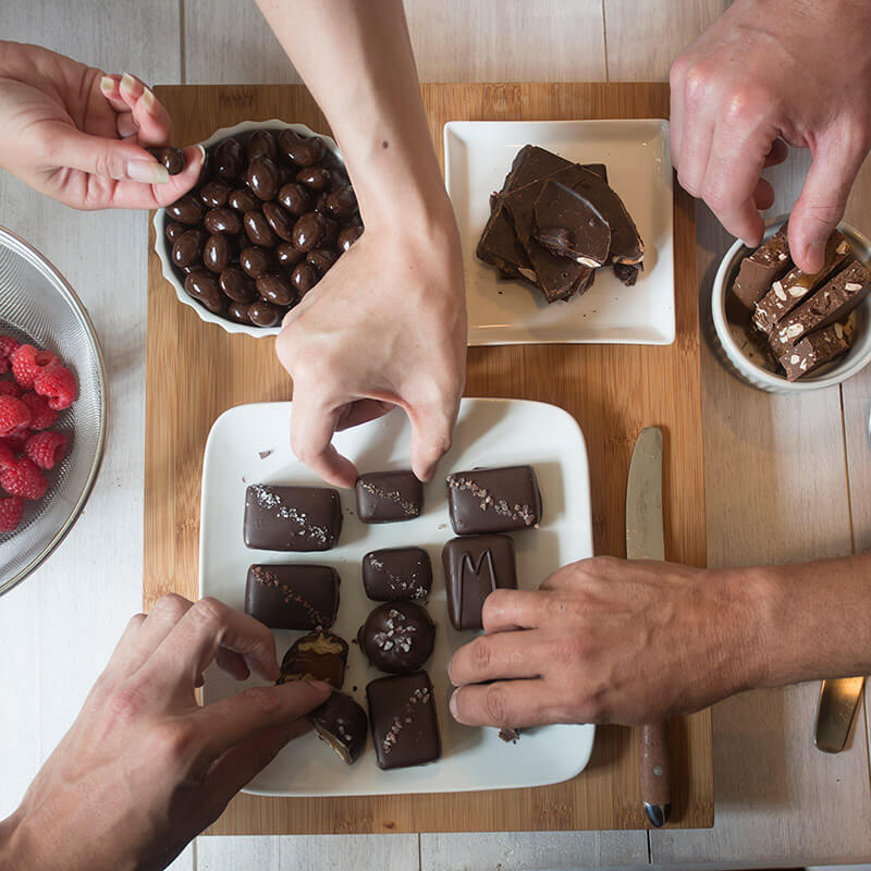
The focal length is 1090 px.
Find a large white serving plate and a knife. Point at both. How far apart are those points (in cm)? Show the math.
Large white serving plate: at (428, 530), depth ≈ 57.0 cm
Knife: at (649, 548), depth ≈ 57.4 cm
Difference across the image ≈ 11.7 cm
Depth difference = 57.4 - 57.0 = 0.4 cm
Distance = √(difference across the image² + depth difference²) = √(11.7² + 0.4²) = 11.7 cm
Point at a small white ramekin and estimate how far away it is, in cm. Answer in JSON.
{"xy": [168, 248], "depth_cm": 56.0}
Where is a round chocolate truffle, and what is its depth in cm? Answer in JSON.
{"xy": [397, 637], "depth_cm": 54.2}
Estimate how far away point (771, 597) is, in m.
0.514
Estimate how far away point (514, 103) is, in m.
0.603
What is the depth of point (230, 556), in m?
0.565
